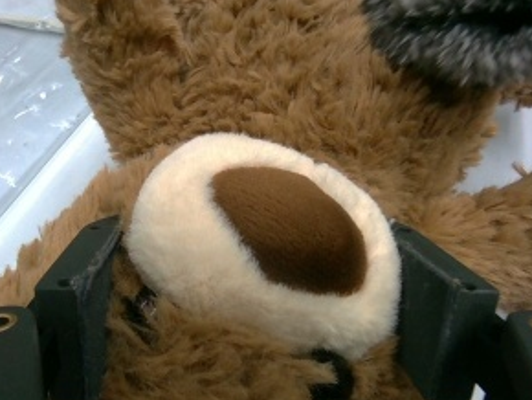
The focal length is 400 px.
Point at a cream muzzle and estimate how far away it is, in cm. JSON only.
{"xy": [191, 246], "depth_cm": 8.1}
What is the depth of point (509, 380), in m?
0.062
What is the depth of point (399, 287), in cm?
8.4
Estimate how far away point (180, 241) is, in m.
0.082
